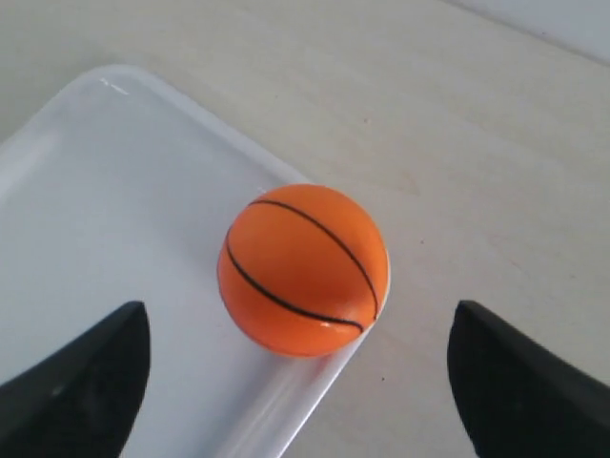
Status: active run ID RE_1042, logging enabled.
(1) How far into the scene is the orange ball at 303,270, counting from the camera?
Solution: 14.3 centimetres
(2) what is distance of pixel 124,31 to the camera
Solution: 28.0 centimetres
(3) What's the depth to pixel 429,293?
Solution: 19.4 centimetres
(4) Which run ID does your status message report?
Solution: The active run ID is RE_1042.
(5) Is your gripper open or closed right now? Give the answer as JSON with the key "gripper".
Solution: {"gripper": "open"}
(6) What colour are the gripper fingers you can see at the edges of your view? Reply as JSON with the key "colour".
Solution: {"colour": "black"}
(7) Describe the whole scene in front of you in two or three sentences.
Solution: A small orange ball with black lines, styled like a basketball, sits at the corner of a white, tray-like object. The surface around it is a pale beige-grey. Two dark, blurry gripper fingers reach in from the lower left and lower right.
